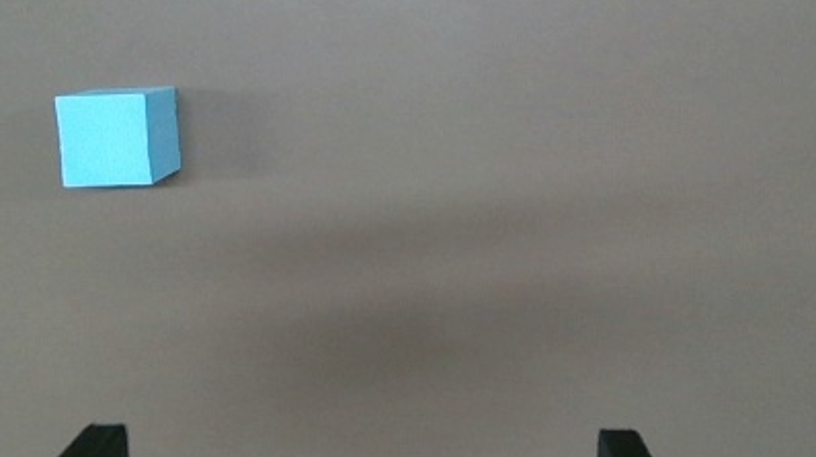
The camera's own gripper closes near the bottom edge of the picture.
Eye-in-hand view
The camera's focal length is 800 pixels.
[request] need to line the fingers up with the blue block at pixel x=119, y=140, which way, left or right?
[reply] The answer is left.
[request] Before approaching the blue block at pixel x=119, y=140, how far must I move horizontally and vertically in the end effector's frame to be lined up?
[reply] The gripper should go 18.3 centimeters to the left and 3.4 centimeters up.
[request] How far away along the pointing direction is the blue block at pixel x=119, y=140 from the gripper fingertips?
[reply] The blue block at pixel x=119, y=140: 35.4 centimeters.
